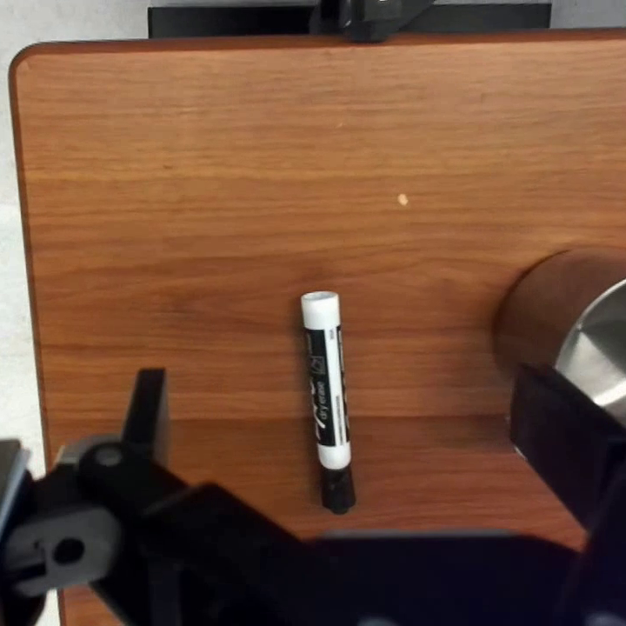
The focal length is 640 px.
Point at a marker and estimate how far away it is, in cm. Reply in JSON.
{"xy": [322, 301], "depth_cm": 30.9}
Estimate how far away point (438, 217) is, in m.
0.315
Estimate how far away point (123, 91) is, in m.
0.300
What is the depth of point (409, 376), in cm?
33.5
